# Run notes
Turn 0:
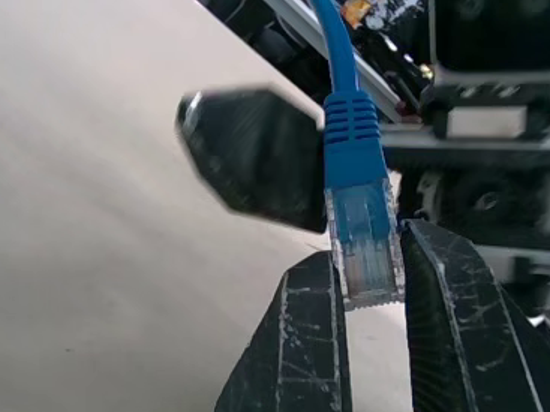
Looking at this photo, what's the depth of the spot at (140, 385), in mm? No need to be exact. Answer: 196 mm from the camera.
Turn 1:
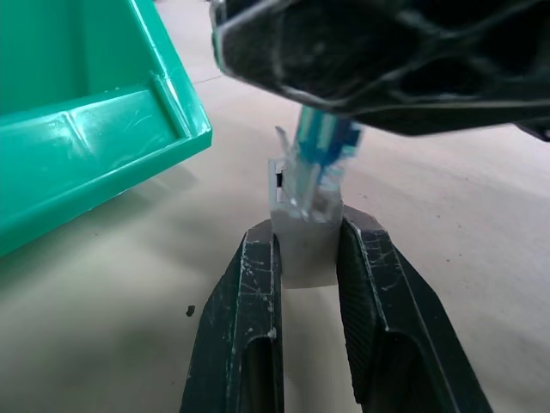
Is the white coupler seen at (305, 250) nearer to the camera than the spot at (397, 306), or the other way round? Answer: The spot at (397, 306) sits closer.
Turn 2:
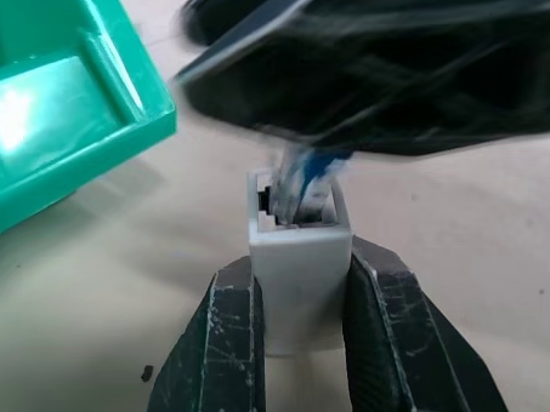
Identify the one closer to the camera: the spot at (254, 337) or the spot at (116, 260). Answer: The spot at (254, 337).
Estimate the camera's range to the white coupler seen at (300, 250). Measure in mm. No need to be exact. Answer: Depth: 81 mm.
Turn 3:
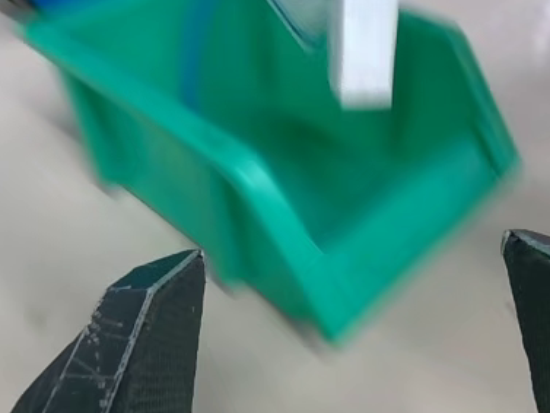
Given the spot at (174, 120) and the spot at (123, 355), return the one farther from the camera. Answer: The spot at (174, 120) is the farther one.
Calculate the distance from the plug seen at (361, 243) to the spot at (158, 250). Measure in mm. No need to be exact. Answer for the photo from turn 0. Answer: Estimated: 178 mm.
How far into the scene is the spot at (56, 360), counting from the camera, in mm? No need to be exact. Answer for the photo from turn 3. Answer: Estimated at 71 mm.
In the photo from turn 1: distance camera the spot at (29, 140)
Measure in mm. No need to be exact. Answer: Its depth is about 88 mm.
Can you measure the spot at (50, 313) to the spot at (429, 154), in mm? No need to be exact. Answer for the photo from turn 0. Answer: Around 131 mm, point to point.
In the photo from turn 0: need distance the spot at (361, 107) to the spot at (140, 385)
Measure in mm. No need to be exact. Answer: Around 129 mm.
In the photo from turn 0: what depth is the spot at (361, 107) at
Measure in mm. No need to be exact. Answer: The spot at (361, 107) sits about 115 mm away.
